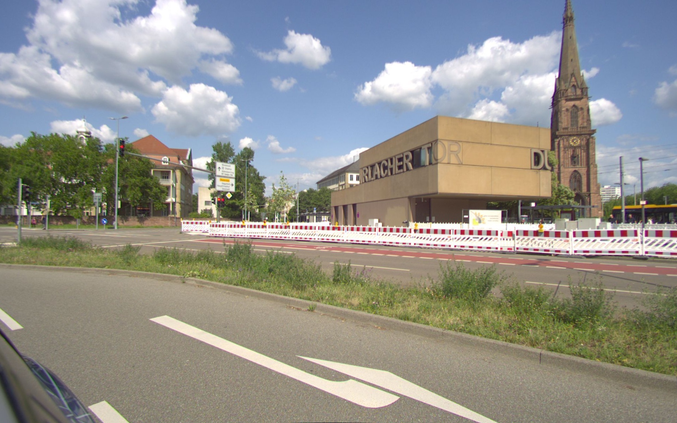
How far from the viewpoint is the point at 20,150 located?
6926 cm

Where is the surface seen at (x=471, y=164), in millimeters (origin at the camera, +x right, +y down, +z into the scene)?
(8716, -2798, 22212)

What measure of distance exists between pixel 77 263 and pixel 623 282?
47.9 ft

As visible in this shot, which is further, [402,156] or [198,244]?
[402,156]

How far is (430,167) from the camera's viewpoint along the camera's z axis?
22.2 meters

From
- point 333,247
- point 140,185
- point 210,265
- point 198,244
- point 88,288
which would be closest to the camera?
point 88,288

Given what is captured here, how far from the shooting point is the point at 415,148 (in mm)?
24005

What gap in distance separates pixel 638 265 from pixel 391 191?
1734cm

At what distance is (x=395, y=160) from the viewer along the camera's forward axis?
26659 millimetres

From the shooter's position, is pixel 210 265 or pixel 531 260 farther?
pixel 531 260

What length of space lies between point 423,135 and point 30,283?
20.7 m

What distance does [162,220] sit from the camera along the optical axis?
79.6m

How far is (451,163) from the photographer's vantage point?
2180cm

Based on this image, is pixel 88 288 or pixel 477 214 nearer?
pixel 88 288

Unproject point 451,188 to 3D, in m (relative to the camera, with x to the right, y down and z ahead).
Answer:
(7.29, -1.30, 21.70)

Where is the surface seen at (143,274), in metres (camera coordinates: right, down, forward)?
(-4.55, 1.50, 8.45)

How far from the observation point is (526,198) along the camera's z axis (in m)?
24.8

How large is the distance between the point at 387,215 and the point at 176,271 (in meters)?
20.9

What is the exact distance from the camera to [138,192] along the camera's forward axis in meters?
75.0

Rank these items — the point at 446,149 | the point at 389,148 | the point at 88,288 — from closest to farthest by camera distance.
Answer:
the point at 88,288, the point at 446,149, the point at 389,148

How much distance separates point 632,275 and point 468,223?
681 inches

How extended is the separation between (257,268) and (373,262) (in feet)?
15.2

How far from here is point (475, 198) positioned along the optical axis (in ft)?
79.2
